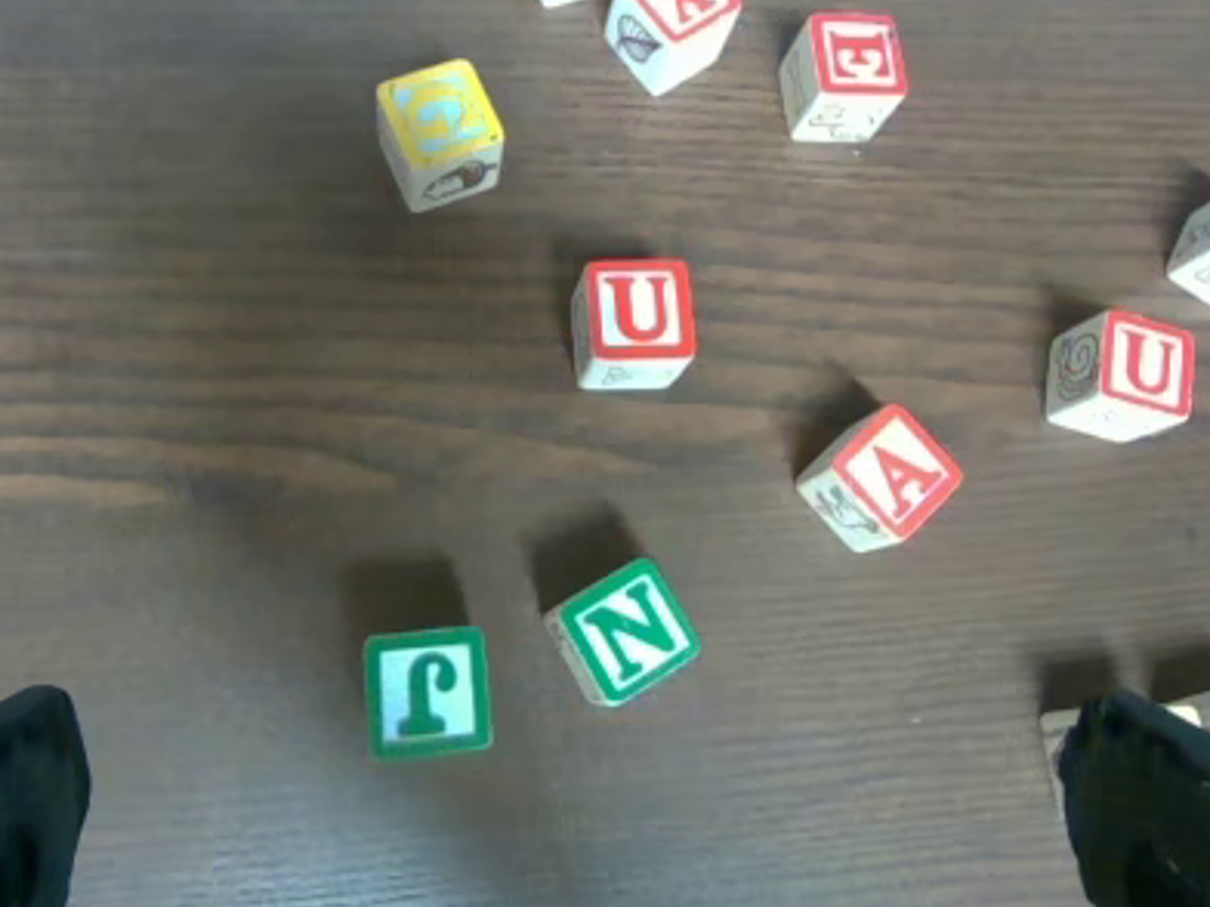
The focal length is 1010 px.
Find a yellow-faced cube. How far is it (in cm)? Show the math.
Pixel: (439, 115)
Endpoints: (421, 73), (462, 196)
Size in the image = sqrt((462 - 421)^2 + (196 - 73)^2) = 130 px
True size: about 3.8 cm
Distance = focal length * true size / size in the image = 1010 * 3.8 / 130 = 29.5 cm
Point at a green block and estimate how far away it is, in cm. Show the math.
Pixel: (424, 664)
Endpoints: (423, 633), (434, 753)
Size in the image = sqrt((434 - 423)^2 + (753 - 633)^2) = 121 px
True size: about 2.9 cm
Distance = focal length * true size / size in the image = 1010 * 2.9 / 121 = 24.2 cm
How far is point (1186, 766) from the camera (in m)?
0.076
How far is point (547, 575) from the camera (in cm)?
29.4
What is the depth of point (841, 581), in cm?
30.6
